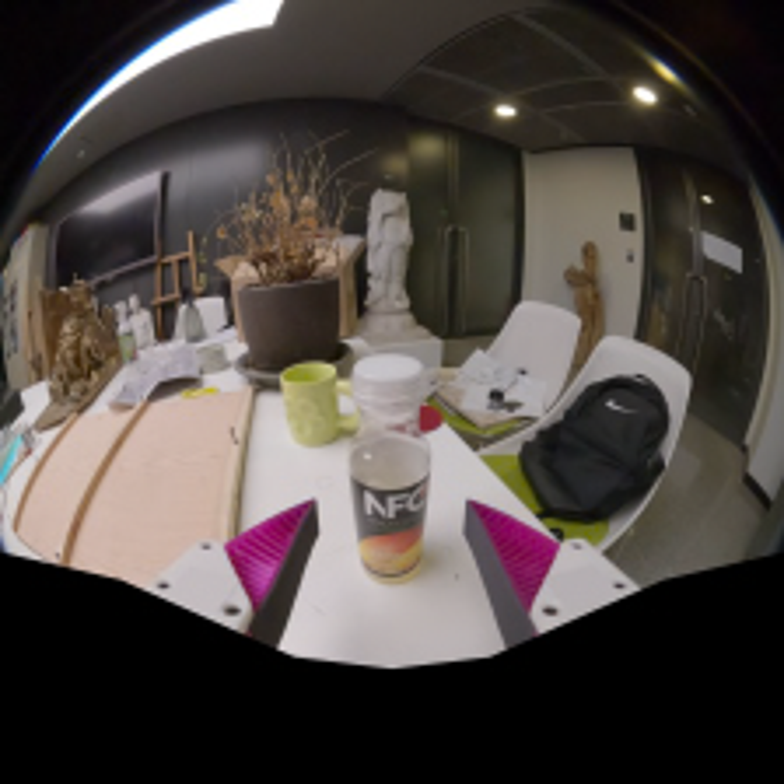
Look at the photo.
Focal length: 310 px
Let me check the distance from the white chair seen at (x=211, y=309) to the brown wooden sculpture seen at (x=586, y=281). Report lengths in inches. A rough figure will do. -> About 133 inches.
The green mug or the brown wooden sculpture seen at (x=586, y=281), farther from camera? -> I think the brown wooden sculpture.
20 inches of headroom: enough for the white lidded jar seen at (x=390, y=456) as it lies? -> Yes
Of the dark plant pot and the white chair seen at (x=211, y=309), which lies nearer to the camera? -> The dark plant pot, by the look of it.
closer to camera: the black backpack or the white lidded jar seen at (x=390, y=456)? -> The white lidded jar is in front.
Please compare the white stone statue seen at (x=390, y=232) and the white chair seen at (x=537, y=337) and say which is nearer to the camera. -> The white chair is closest.
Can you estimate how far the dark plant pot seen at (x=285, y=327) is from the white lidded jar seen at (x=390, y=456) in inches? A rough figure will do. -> The distance is about 18 inches.
